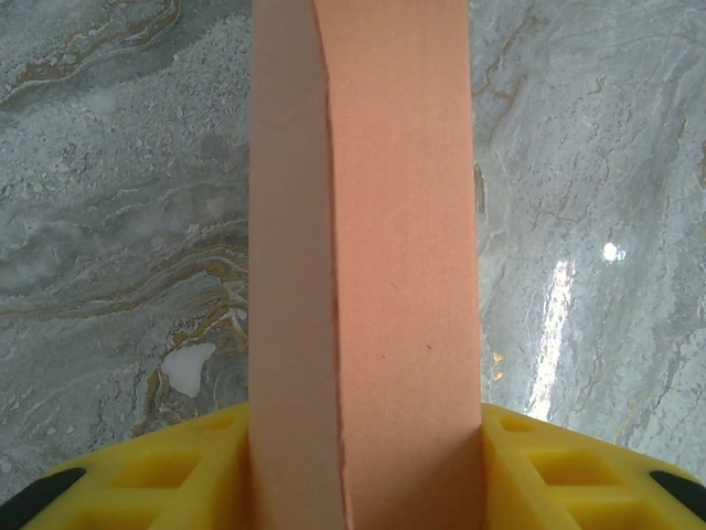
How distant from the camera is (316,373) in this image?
71 millimetres

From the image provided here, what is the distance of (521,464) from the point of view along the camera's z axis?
0.212ft

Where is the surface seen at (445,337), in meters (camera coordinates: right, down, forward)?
(0.016, 0.013, 0.078)

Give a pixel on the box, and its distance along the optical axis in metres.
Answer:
[375,221], 0.078 metres

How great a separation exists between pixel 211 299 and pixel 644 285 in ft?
0.634

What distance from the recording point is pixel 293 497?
0.069 metres

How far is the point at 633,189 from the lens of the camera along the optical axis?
0.683 ft

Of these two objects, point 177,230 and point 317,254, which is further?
point 177,230

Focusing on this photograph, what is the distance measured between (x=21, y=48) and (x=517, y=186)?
0.241 metres

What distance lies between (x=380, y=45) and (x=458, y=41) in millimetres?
17

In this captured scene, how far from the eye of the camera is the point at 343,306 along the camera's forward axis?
2.88 inches

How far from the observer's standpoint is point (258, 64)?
94 mm

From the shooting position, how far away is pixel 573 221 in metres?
0.202

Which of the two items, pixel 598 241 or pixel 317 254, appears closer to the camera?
pixel 317 254

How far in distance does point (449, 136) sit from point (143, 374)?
15.0 cm

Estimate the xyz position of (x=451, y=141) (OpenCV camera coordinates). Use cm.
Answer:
(1.8, -2.4, 8.5)

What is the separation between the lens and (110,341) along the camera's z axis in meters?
0.172

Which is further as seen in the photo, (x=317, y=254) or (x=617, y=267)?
(x=617, y=267)
